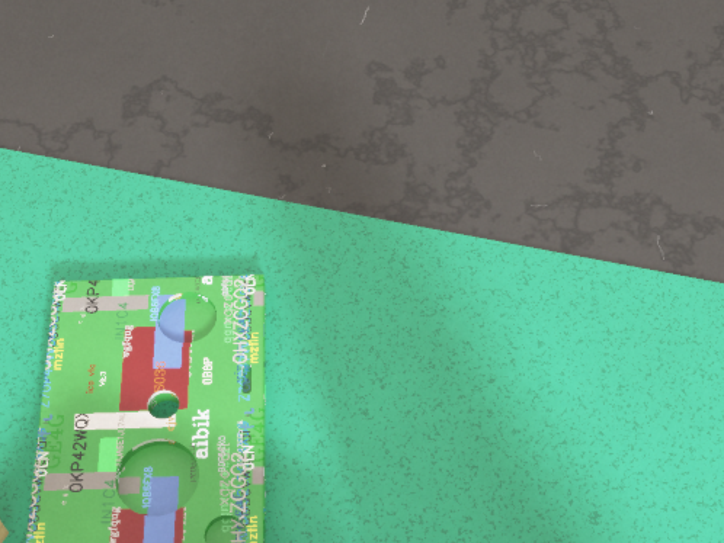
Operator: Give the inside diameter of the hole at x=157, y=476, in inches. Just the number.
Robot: 1.3
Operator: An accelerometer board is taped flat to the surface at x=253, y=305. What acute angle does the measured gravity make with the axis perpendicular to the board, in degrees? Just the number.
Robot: 0
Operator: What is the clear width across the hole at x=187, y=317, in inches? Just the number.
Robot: 1.0
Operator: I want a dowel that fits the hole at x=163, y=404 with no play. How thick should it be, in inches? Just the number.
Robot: 0.5
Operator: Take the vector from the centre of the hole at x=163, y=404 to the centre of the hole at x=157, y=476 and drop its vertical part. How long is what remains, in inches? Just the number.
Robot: 1.3
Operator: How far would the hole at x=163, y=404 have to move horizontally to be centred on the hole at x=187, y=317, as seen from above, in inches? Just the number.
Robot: 1.7
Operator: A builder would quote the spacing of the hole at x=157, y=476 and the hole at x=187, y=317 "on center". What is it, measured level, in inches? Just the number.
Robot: 3.0
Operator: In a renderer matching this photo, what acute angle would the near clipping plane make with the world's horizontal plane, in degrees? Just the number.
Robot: 33
